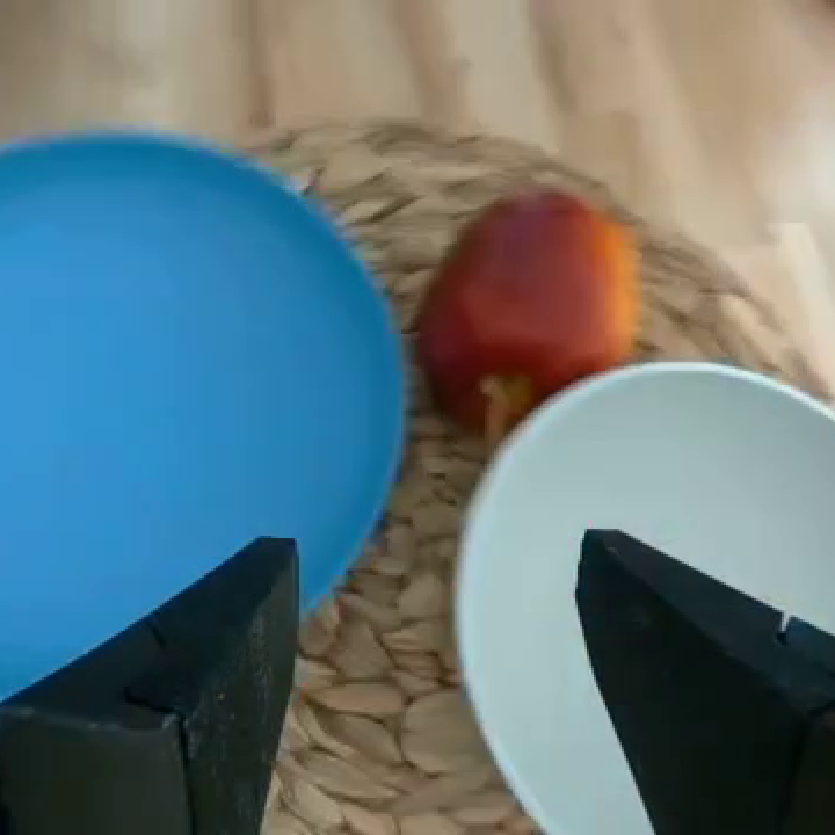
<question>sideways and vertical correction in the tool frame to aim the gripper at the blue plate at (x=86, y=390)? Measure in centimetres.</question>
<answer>11.2 cm to the left / 2.6 cm down</answer>
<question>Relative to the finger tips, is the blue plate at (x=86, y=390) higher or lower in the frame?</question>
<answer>higher</answer>
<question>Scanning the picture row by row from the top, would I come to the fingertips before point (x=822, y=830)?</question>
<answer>yes</answer>
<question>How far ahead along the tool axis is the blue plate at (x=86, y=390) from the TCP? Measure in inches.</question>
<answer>6.1 in</answer>
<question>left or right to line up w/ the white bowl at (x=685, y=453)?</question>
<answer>right</answer>
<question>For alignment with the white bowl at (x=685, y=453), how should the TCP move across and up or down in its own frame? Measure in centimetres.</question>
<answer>8.8 cm to the right / 3.7 cm down</answer>
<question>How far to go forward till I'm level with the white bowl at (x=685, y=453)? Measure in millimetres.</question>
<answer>123 mm</answer>
